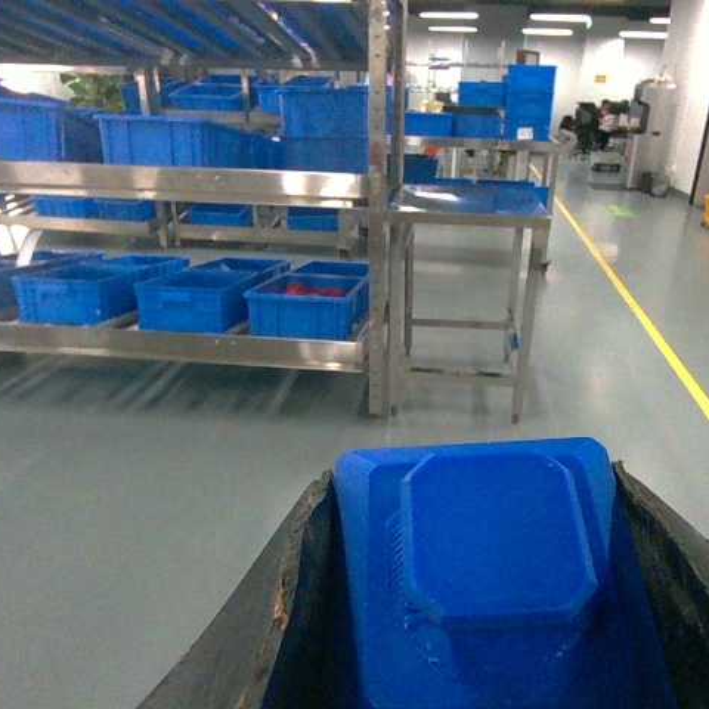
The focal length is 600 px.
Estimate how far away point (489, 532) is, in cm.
7.5
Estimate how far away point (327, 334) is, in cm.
199.9
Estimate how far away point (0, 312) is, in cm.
216.8
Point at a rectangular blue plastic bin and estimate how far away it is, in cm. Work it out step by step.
Pixel: (278, 316)
Edges: (248, 303), (354, 309)
Size in pixels = sqrt((354 - 248)^2 + (309 - 303)^2) = 106 px
Real size: about 35.1 cm
Depth = focal length * real size / size in pixels = 600 * 35.1 / 106 = 198.7 cm
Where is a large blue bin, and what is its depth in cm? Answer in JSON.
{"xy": [466, 621], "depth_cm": 6.9}
